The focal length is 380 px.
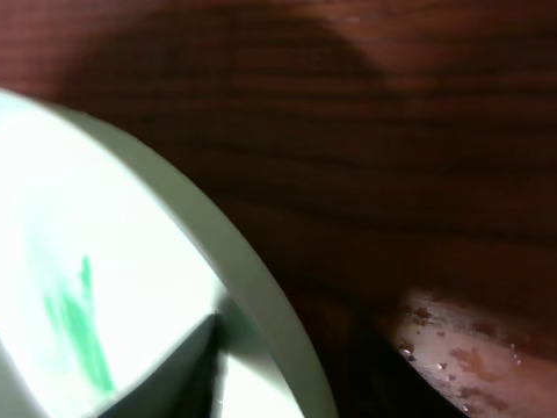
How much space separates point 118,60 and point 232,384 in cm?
10.7

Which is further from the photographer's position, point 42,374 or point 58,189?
point 42,374

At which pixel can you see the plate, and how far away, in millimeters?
[42,267], 137 millimeters

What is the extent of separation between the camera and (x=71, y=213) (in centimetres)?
11.8

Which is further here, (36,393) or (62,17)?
(36,393)

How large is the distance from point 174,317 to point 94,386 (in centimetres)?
6.3

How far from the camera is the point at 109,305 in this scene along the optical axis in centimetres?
12.3

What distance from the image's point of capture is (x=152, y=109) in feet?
0.40

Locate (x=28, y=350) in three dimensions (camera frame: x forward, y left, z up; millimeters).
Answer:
(156, 104, -59)

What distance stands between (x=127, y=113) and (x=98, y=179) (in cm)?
3.1

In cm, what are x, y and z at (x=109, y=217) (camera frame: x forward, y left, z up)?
(10.9, 4.9, -0.3)

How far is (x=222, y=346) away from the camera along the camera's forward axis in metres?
0.10

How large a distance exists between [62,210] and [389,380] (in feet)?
0.36

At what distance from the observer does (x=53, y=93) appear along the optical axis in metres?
0.14

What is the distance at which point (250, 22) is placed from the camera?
4.03 inches

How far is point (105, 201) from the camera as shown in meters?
0.11

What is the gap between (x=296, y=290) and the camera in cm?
10.7
